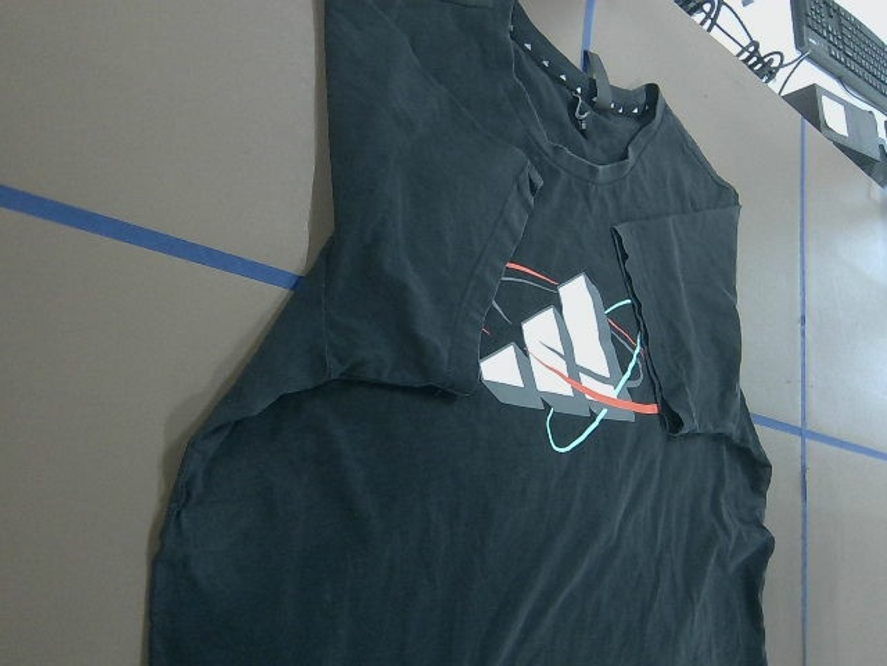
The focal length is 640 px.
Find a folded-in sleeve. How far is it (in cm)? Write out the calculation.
Pixel: (679, 257)
Edge pixels: (676, 215), (680, 433)
Size in the image = √((680 − 676)² + (433 − 215)²) = 218 px
Actual size ≈ 20.4 cm
Distance = focal length × actual size / size in the image = 640 × 20.4 / 218 = 59.9 cm
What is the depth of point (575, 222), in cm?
51.8
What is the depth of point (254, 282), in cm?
35.4
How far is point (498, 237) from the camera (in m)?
0.46
